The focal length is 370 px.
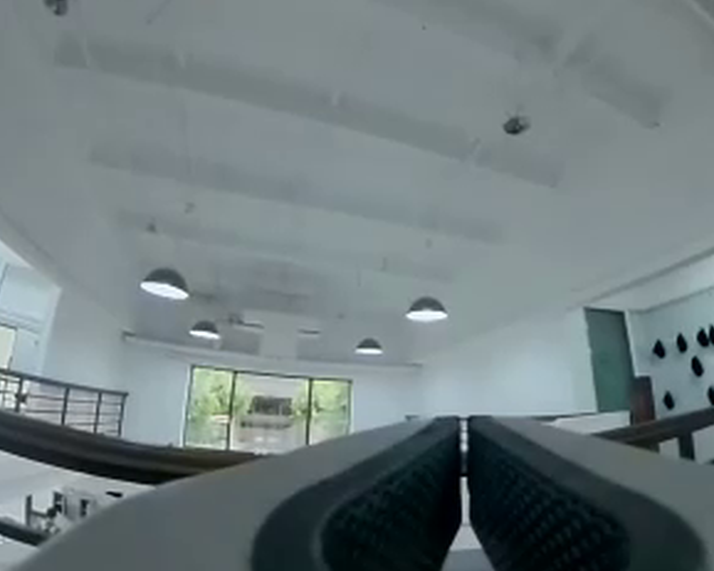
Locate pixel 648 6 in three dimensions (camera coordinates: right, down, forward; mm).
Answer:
(1974, -1970, 1642)

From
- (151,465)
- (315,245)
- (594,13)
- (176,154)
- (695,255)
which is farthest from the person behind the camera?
(315,245)

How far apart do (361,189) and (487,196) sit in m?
1.56

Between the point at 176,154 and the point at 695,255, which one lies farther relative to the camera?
the point at 176,154

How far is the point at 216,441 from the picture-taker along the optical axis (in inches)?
257.78

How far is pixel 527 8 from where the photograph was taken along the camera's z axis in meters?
1.99

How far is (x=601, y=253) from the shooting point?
3.43 meters

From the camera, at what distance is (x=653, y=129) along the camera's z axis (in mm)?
2671

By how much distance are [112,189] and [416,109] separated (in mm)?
4043

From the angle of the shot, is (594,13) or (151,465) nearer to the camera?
(151,465)

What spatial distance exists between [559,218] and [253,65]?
12.268ft

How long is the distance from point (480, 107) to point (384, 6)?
137.7cm

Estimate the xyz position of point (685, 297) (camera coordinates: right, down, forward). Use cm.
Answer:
(432.1, 32.9, 379.8)

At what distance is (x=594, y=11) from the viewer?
5.883ft

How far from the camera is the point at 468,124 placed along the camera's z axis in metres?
3.26

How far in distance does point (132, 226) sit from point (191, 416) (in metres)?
3.35

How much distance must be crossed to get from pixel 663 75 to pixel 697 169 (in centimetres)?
91.9

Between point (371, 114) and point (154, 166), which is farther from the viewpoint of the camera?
point (154, 166)

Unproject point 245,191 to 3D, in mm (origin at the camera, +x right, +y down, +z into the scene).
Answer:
(-1353, -1084, 4441)

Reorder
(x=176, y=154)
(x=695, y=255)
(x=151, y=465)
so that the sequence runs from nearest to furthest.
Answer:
(x=151, y=465), (x=695, y=255), (x=176, y=154)

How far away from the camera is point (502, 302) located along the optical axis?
16.832 ft

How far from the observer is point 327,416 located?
7.01 m

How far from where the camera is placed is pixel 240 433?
6.64m
